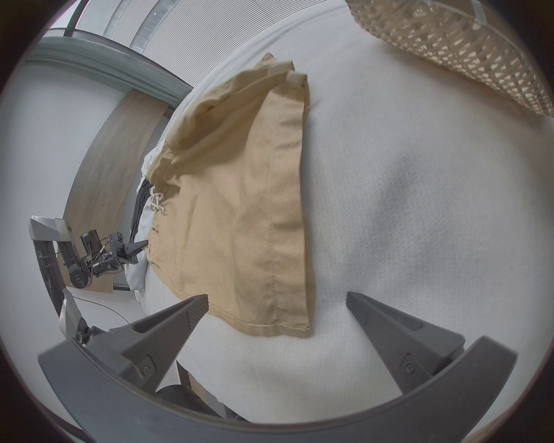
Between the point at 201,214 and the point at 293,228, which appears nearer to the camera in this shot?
the point at 293,228

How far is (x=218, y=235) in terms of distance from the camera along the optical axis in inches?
6.15

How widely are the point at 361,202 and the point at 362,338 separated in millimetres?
77

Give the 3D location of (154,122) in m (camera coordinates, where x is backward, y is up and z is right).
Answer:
(-0.858, 0.810, -0.990)

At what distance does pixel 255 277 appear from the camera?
92mm

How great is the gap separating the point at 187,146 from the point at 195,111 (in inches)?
3.07

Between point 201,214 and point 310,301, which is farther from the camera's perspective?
point 201,214

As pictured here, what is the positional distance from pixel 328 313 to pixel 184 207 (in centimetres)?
23.5

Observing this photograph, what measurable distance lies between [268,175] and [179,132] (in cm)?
17.3

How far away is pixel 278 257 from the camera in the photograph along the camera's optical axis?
8.7 cm

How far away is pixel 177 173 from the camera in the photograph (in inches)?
9.52

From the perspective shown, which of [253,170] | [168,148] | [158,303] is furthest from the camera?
[158,303]

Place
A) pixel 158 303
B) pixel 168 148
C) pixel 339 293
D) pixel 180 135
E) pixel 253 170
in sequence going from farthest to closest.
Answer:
pixel 158 303 → pixel 168 148 → pixel 180 135 → pixel 253 170 → pixel 339 293

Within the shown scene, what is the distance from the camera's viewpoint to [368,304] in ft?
0.193

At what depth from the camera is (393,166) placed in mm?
70

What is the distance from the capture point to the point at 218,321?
0.129 meters

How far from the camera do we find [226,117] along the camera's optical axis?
15.4cm

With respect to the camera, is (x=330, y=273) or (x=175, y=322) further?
(x=330, y=273)

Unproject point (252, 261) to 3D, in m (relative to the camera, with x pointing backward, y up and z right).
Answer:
(-0.094, -0.025, -0.016)

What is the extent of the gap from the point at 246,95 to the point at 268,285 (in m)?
0.180

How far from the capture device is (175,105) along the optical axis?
0.937 metres

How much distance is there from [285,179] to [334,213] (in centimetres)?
3.6

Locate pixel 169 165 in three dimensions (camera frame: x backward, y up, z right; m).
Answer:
(-0.233, 0.106, -0.199)
